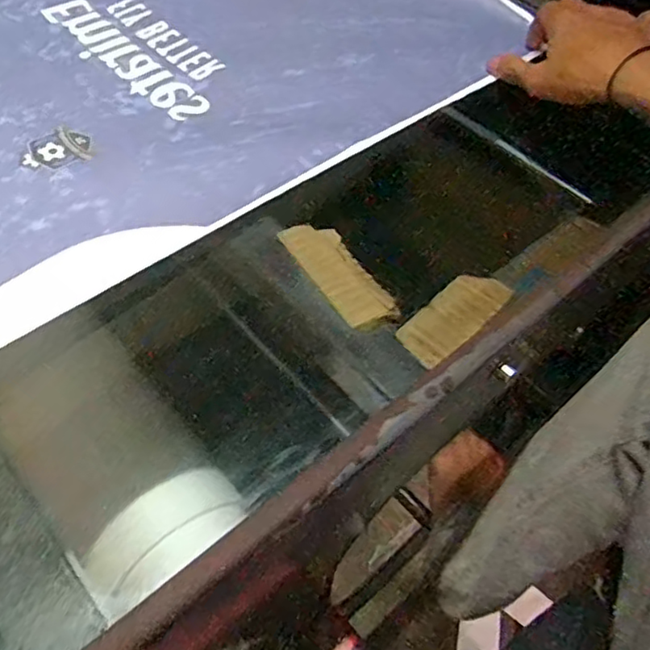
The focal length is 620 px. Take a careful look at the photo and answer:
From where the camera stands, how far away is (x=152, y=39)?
57.0 centimetres

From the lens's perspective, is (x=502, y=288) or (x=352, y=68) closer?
(x=502, y=288)

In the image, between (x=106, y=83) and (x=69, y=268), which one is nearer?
(x=69, y=268)

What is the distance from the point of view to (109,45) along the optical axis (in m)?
0.560

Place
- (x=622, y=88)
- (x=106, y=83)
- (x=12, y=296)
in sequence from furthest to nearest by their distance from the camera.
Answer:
(x=106, y=83) > (x=622, y=88) > (x=12, y=296)

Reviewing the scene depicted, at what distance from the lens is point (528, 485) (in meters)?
0.560

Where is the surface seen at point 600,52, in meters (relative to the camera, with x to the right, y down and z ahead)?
(0.207, -0.206, 0.471)

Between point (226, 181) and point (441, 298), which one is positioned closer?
point (441, 298)

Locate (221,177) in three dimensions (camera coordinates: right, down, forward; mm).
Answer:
(-79, -113, 475)

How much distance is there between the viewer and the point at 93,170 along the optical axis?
470 millimetres

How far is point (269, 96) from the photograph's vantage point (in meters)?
0.543

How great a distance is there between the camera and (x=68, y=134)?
486 millimetres

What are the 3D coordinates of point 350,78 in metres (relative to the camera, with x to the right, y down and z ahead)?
(0.023, -0.223, 0.565)

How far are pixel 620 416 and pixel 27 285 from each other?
429 mm

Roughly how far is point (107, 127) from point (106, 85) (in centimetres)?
5.9

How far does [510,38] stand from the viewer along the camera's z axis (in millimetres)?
607

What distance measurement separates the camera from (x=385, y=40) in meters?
0.599

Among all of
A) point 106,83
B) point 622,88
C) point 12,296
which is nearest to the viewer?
point 12,296

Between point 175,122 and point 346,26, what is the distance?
0.722ft

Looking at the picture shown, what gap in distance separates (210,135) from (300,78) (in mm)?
119

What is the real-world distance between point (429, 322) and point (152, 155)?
0.253 m

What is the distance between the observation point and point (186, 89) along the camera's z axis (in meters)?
0.526

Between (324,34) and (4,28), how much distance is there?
0.299m
